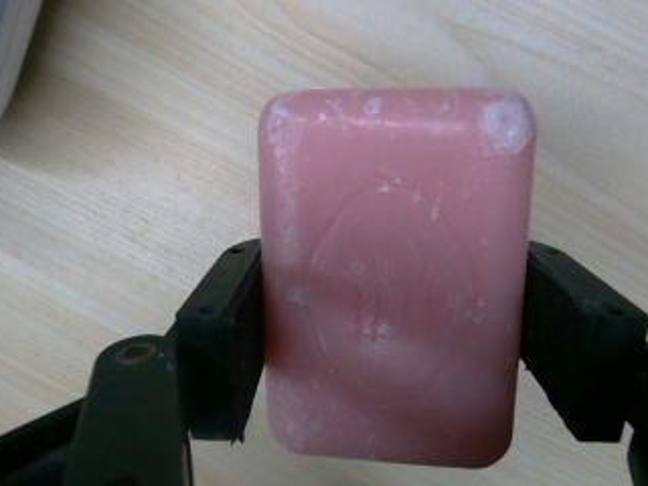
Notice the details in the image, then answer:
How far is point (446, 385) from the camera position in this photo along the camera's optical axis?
0.079 m

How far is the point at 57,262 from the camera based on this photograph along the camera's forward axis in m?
0.177

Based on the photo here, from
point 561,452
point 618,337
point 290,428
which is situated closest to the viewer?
point 618,337

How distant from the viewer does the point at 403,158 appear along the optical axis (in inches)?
2.89

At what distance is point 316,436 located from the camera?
8.5cm

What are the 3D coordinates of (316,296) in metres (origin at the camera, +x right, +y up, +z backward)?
(-0.001, -0.010, -0.080)

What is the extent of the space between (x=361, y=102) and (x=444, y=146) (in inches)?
0.62

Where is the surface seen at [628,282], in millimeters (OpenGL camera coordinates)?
(103, -13, -142)

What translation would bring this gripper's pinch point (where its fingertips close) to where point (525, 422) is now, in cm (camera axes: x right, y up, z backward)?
(5.8, -5.9, -4.5)

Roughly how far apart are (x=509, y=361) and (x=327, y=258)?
38 millimetres

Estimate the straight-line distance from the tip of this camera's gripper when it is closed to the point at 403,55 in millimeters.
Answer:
76

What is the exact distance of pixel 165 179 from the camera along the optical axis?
164 mm

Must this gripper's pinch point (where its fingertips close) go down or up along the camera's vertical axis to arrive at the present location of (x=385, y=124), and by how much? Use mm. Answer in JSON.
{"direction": "up", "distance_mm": 26}

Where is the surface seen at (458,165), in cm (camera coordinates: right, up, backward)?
(2.3, 1.3, -7.3)

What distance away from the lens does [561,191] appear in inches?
5.57

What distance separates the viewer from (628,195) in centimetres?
13.8

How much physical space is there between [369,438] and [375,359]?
0.016 m

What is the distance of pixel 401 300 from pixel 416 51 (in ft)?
0.324

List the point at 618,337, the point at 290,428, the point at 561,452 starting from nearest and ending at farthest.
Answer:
the point at 618,337 < the point at 290,428 < the point at 561,452

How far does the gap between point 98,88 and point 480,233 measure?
5.87 inches

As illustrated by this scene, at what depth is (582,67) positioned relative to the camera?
0.442 feet

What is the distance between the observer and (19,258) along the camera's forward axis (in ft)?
0.587

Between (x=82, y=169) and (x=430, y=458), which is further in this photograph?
(x=82, y=169)

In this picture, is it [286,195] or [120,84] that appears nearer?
[286,195]

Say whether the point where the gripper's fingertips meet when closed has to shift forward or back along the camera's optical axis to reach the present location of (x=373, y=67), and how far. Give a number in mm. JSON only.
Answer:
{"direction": "forward", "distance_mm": 34}
